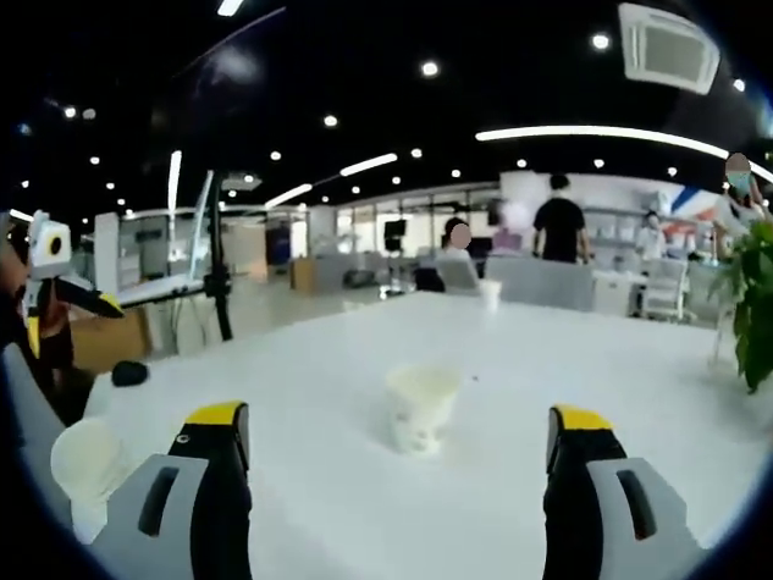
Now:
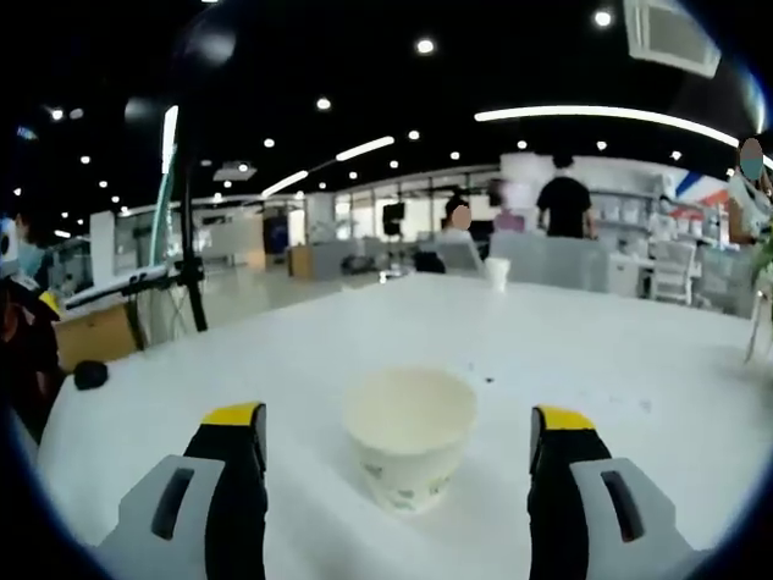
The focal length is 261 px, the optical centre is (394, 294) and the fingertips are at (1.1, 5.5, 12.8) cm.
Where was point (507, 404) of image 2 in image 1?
[504, 410]
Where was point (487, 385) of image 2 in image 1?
[486, 391]
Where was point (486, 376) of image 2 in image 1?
[484, 383]
